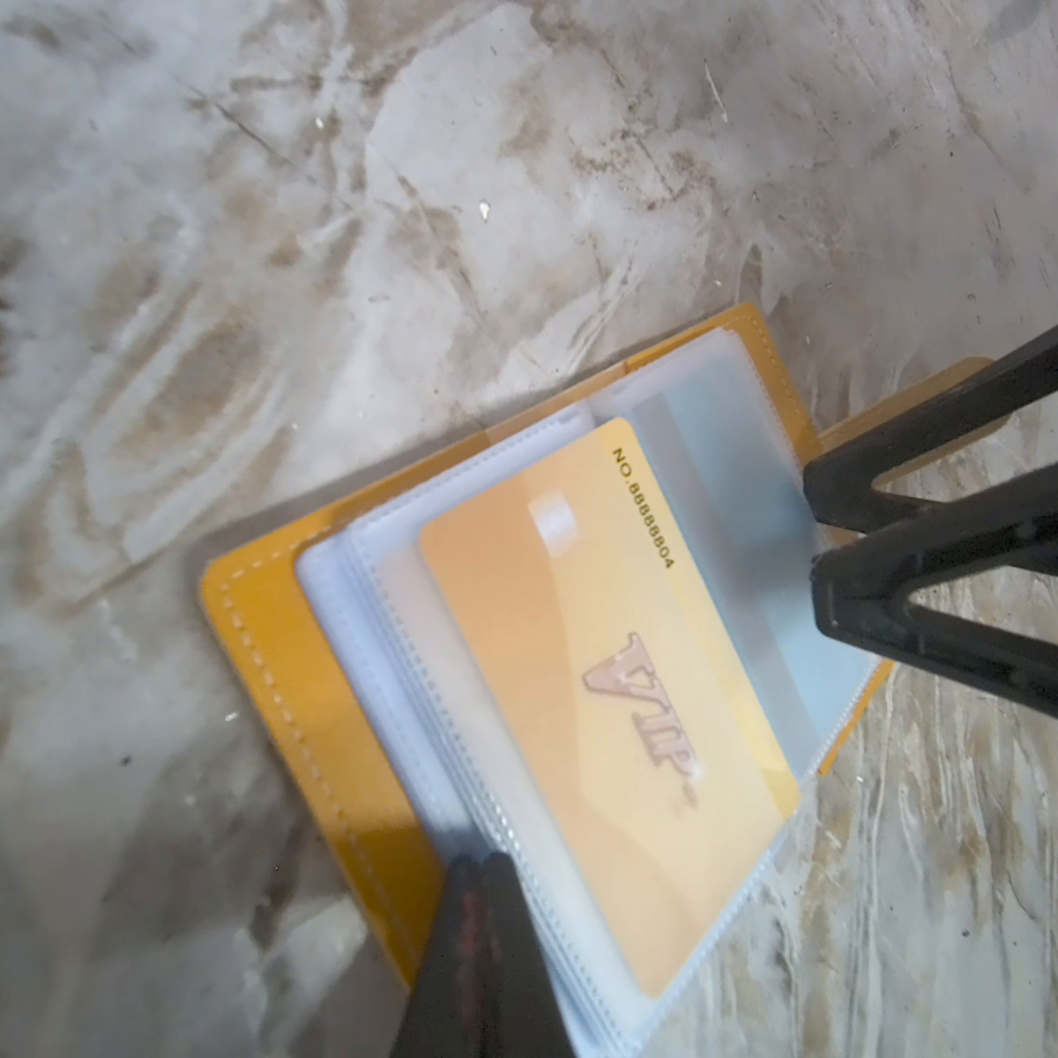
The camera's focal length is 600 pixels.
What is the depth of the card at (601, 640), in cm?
11.0
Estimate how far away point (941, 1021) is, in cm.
15.9
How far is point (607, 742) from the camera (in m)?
0.11
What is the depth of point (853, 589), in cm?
11.2
